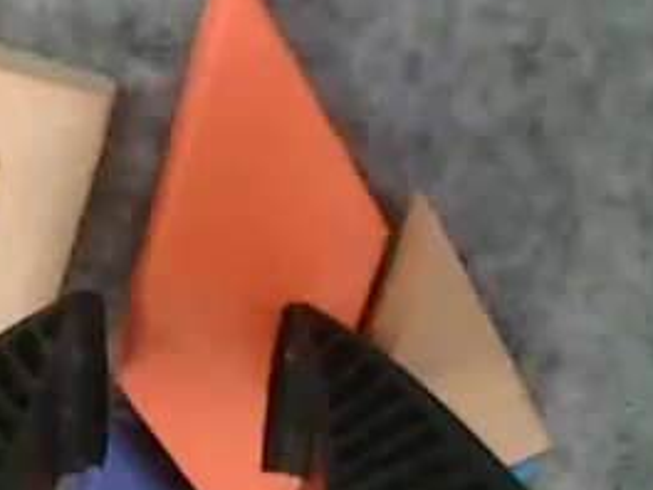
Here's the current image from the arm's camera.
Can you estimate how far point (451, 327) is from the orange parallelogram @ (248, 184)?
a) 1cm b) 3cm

b) 3cm

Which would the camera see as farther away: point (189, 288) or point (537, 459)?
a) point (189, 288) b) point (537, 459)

b) point (537, 459)

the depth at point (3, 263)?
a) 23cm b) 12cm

b) 12cm

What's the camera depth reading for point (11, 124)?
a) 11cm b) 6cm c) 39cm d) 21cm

a) 11cm

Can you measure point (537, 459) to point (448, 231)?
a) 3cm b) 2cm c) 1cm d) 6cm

a) 3cm

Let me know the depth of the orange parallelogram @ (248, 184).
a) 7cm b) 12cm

b) 12cm

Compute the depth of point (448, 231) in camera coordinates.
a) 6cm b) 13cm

b) 13cm

